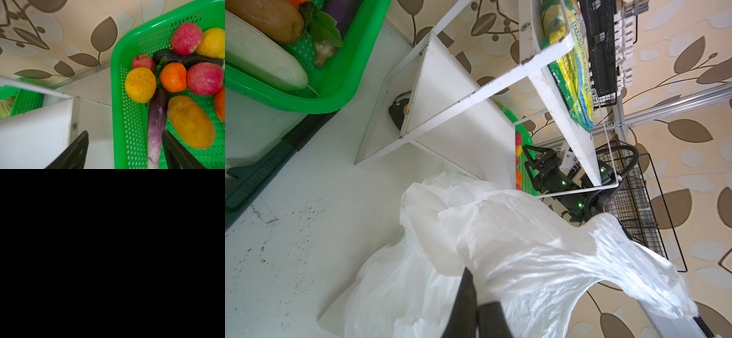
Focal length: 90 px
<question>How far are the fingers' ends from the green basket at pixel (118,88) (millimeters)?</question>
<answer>103 millimeters</answer>
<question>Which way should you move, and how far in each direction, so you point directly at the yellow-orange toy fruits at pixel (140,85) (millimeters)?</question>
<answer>30 millimeters right / 4 millimeters up</answer>
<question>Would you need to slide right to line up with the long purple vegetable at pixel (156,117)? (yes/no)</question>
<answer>yes</answer>
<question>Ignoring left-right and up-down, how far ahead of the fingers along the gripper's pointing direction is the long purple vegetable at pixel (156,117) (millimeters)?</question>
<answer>80 millimeters</answer>
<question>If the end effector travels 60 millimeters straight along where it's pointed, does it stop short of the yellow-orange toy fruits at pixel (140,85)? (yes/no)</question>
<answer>yes</answer>
